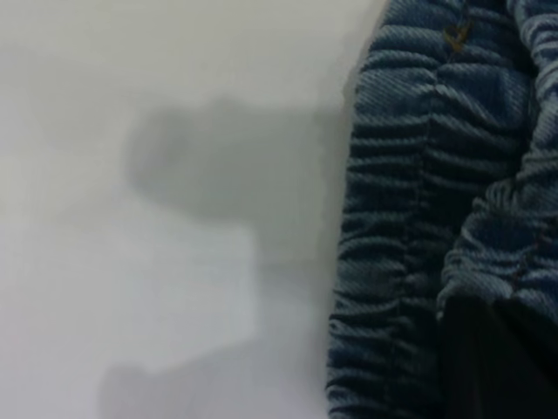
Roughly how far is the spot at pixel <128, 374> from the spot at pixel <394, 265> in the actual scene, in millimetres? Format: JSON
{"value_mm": 80}
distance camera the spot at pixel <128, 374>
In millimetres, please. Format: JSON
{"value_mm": 151}
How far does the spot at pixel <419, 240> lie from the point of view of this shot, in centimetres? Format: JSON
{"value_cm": 14.3}
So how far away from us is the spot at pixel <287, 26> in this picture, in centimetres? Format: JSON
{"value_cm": 14.6}
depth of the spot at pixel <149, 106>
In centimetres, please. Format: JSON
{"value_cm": 14.5}
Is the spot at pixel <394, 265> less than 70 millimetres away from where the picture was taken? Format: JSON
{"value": false}
